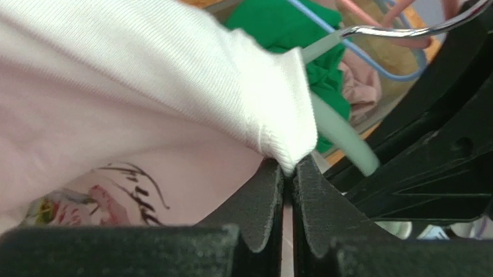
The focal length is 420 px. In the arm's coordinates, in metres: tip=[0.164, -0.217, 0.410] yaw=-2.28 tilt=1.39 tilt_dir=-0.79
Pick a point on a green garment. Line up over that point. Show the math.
Green garment: pixel (270, 20)
Going straight down, the gripper lands at: (290, 151)
Offset right in the picture ≈ 0.084 m, after correcting for the viewing angle (in raw pixels, the point is left of the landing spot)
Offset up in the picture ≈ 0.287 m
Picture right, in the arm's axes = (cos(yaw), sin(yaw)) = (cos(-2.28), sin(-2.28)) = (-0.651, -0.759)
Picture up, in the arm's axes = (-sin(yaw), cos(yaw)) = (0.759, -0.651)
Move = offset right × picture right + offset up × picture up = 0.084 × (-0.651, -0.759) + 0.287 × (0.759, -0.651) = (0.163, -0.251) m
Goal = tip + move = (0.164, -0.217) + (0.163, -0.251) = (0.327, -0.468) m
Distance to move = √(0.163² + (-0.251)²) = 0.299 m
Already lined up (within 0.02 m)? 0.299 ≥ 0.02, so no
